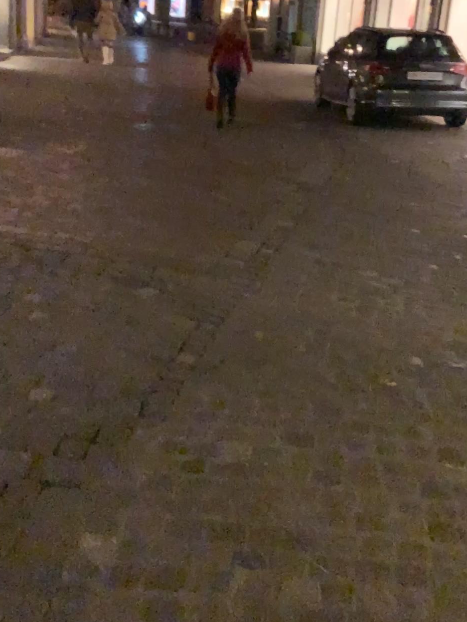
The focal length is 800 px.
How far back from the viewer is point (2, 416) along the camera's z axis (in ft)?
9.12

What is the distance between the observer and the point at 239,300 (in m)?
3.99

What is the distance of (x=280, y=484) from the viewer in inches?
97.5

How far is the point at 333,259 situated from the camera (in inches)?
186

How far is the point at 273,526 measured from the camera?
2.28 metres

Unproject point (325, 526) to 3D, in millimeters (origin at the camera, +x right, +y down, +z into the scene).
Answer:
(258, 597, 2277)

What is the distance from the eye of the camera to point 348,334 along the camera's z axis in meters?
3.60

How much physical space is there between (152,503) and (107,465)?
9.7 inches

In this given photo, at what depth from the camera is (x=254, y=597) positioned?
78.6 inches

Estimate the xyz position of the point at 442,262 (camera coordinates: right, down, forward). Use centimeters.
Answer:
(124, -28, 471)

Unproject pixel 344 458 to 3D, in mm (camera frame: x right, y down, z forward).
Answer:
(358, 473, 2611)

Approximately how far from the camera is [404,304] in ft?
13.1

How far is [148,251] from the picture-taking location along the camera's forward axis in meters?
4.68
